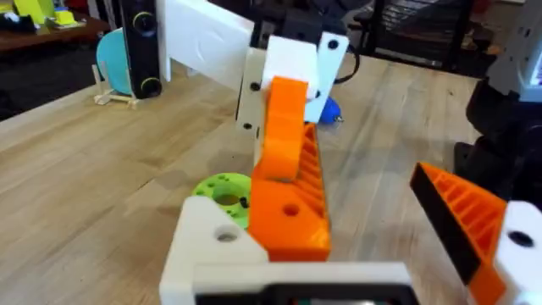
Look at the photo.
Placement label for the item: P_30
Need to know how much deeper point (424,43) is than point (172,169).
1314 millimetres
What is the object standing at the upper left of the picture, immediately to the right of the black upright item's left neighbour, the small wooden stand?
A black upright object with yellow-ringed circles
Find the depth of the wedge near (288,181).
153 millimetres
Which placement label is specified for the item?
The specified placement label is P_30.
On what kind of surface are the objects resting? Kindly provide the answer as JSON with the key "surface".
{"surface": "light wooden tabletop"}
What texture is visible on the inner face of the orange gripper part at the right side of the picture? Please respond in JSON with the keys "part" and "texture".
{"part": "orange gripper part at the right", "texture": "ribbed"}
